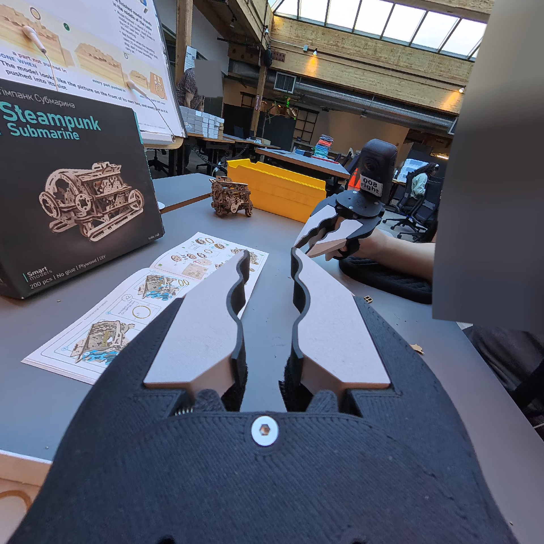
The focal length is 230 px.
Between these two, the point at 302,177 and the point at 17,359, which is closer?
the point at 17,359

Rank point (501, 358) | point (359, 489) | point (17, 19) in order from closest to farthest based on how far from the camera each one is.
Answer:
point (359, 489) < point (17, 19) < point (501, 358)

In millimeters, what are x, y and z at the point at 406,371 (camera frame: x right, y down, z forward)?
(39, 29, 66)

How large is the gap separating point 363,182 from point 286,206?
311mm

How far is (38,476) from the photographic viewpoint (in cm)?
11.3

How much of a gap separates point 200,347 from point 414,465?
6.0 cm

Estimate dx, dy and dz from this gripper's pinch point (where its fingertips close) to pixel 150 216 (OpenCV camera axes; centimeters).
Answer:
(-17.9, -6.9, 18.5)

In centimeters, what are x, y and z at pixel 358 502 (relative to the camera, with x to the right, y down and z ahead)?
(1.5, 4.1, 4.1)

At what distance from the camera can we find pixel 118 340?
0.21 metres

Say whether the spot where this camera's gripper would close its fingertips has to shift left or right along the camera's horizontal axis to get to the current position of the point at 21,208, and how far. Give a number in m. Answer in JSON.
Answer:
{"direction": "left", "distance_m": 0.217}

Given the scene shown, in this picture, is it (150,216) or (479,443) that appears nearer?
(479,443)

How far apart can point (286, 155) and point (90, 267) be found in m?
1.81

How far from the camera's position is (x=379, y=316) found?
0.09 m

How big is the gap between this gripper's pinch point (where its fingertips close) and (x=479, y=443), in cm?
26.0

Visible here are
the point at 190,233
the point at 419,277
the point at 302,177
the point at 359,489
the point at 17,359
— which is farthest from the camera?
the point at 302,177

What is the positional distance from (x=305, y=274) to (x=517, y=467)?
0.27 metres

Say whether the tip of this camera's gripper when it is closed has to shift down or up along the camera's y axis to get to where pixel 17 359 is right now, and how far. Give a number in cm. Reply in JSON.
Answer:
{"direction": "down", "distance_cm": 8.1}

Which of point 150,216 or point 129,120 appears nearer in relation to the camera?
point 129,120

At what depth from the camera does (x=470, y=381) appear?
0.27 meters

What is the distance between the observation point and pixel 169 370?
6.7 centimetres

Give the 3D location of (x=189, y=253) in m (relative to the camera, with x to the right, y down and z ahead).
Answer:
(-0.129, -0.029, 0.357)

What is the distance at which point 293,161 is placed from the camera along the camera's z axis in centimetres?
170.3

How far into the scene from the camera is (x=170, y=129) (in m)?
0.42

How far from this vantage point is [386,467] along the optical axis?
4.5 cm

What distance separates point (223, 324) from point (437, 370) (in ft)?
1.00

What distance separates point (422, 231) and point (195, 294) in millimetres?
4739

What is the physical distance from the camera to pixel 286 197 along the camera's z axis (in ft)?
2.06
